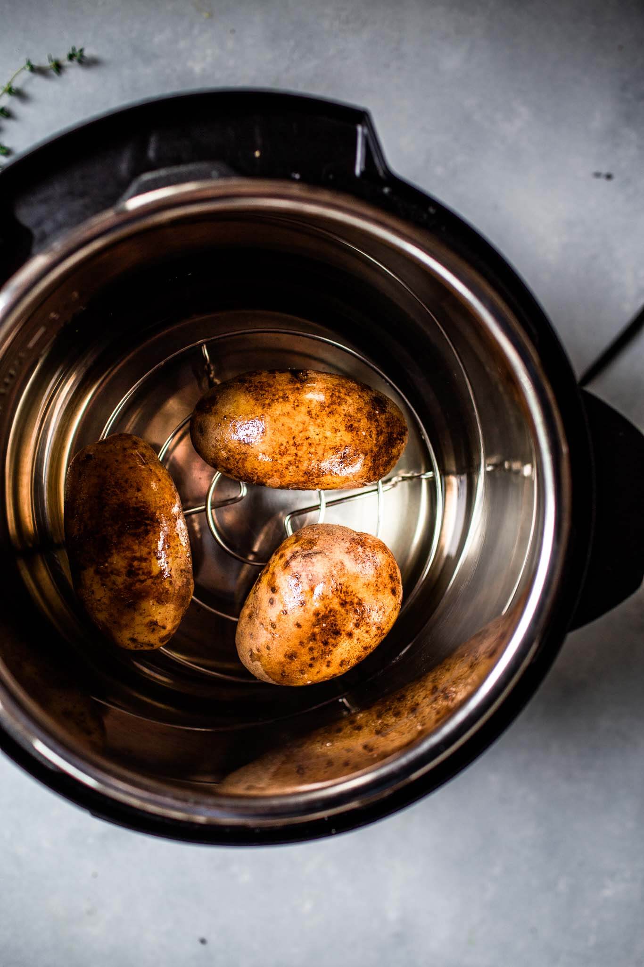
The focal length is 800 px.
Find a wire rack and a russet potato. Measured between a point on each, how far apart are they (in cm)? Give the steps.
Wire rack: pixel (243, 493), depth: about 43.9 cm
Russet potato: pixel (298, 429), depth: about 37.7 cm
Difference in the image plane: about 4.5 cm
Depth difference = 43.9 - 37.7 = 6.2 cm
Total distance = sqrt(difference in the image plane^2 + depth difference^2) = sqrt(4.5^2 + 6.2^2) = 7.7 cm
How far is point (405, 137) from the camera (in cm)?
45.1
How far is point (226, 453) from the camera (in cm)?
38.8
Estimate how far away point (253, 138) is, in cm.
28.8
